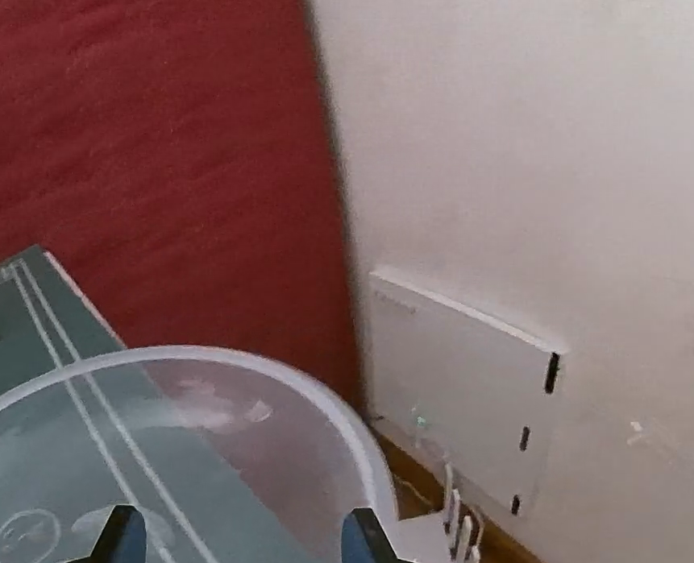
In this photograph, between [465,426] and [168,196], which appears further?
[465,426]

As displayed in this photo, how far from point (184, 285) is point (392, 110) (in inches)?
16.77

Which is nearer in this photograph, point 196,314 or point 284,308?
point 196,314

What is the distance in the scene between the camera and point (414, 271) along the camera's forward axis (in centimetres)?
84.1

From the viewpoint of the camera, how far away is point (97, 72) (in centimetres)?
58.1

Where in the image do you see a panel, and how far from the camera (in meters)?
(465, 391), 0.800 meters

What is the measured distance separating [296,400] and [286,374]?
1.6 cm

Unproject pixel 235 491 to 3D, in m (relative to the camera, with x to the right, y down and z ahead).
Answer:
(-0.047, 0.091, 0.200)

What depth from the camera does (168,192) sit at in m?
0.69

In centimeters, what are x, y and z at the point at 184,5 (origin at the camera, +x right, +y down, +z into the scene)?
(-21.0, -42.6, 63.6)

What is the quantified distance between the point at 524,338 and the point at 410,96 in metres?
0.38

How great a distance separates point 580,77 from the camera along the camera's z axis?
501mm

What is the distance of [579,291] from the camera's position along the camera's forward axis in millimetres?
596

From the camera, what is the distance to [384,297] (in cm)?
90.8

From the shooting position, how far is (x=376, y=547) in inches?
3.57

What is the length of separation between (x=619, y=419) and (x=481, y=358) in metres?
0.24

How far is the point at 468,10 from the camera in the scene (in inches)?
22.71

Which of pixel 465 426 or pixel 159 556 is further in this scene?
pixel 465 426
